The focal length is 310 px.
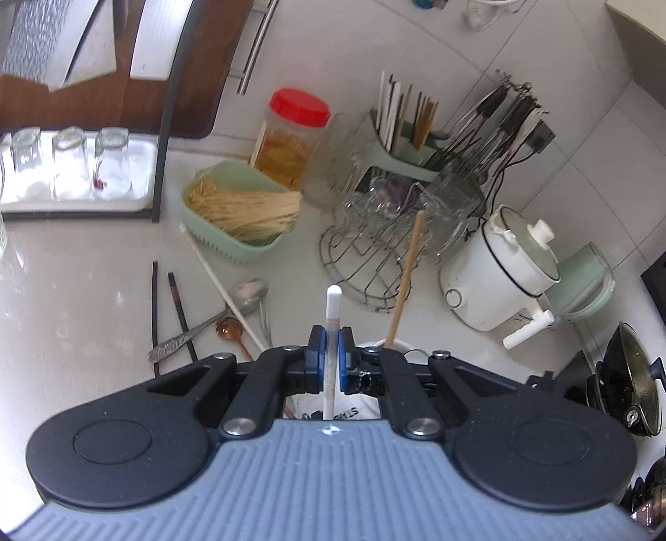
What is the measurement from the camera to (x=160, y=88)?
30.4cm

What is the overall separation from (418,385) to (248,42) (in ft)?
1.43

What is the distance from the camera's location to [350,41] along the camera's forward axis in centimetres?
40.2

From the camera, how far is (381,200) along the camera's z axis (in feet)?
1.35

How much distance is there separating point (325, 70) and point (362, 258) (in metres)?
0.32

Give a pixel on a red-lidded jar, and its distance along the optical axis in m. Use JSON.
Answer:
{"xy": [291, 137], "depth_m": 0.420}

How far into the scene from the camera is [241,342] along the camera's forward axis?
0.33 metres

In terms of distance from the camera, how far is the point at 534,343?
62.3 cm

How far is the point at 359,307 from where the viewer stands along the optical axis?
1.448 feet

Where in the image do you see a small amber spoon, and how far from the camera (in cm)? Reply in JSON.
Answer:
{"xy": [229, 329], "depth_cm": 32.8}

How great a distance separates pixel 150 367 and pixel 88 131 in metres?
0.32

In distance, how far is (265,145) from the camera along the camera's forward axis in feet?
1.41

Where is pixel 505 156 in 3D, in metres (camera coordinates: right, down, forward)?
(0.368, -0.226, 0.566)

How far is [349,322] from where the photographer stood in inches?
16.37

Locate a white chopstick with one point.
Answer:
[333,316]

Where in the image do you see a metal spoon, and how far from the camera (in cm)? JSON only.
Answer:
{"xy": [246, 294], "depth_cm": 35.3}

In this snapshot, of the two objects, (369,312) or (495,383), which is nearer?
(495,383)

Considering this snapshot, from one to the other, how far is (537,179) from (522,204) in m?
0.13

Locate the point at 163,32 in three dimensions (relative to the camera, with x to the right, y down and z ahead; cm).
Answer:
(-15.5, -21.1, 19.5)

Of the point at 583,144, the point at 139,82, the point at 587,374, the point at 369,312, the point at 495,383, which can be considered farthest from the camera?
the point at 583,144

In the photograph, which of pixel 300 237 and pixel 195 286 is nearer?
pixel 195 286
